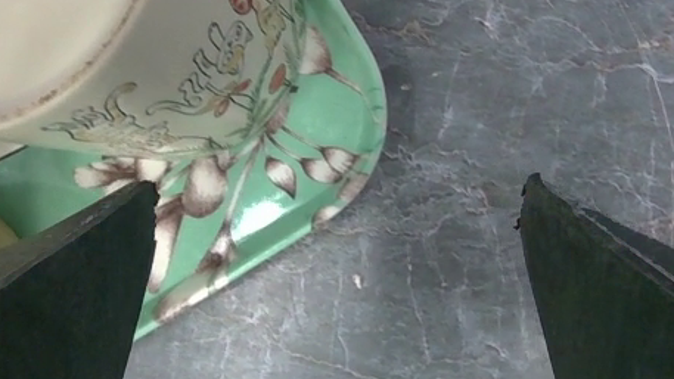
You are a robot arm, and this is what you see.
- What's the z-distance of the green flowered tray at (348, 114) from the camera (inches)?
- 9 in
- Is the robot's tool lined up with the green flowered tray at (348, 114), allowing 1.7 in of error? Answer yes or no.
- no
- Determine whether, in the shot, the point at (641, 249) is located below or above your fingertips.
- below
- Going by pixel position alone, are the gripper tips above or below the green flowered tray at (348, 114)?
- below
